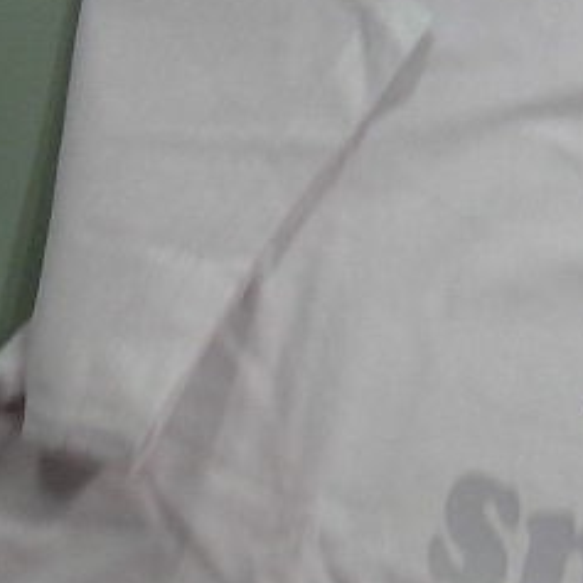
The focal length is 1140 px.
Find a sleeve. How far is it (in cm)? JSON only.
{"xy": [242, 40], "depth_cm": 34.9}
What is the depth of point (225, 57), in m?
0.346
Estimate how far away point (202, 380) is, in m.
0.329
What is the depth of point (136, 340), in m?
0.322
